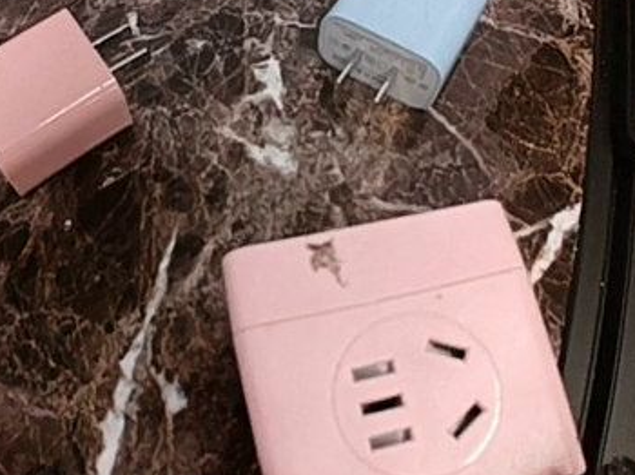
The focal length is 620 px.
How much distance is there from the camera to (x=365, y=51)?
0.608 feet

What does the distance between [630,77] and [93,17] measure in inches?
7.70

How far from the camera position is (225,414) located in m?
0.16

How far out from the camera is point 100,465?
0.15m

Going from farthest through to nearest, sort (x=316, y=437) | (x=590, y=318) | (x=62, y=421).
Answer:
1. (x=590, y=318)
2. (x=62, y=421)
3. (x=316, y=437)

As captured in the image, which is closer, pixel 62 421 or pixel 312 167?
pixel 62 421

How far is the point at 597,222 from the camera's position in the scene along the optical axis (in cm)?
18.9

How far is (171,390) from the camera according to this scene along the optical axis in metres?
0.16

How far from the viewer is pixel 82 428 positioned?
156mm

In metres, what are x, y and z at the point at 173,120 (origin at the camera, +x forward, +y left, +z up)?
(0.191, 0.046, 0.037)

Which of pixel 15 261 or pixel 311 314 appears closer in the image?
pixel 311 314

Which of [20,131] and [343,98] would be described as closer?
[20,131]

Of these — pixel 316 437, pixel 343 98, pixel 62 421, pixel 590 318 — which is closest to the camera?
pixel 316 437

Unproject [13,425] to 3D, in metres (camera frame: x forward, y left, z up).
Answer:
(0.155, 0.084, -0.054)

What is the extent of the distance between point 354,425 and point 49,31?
143mm

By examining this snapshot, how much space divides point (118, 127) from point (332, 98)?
0.07 metres

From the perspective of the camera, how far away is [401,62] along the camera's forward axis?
182mm

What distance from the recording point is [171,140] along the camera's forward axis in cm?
18.8

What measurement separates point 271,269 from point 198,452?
0.07 m

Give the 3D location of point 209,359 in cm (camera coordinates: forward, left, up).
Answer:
(16.6, 2.9, -3.4)

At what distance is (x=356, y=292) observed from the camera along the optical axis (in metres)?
0.11

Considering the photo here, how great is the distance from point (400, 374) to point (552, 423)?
1.22 inches

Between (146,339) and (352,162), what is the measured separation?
0.267 feet
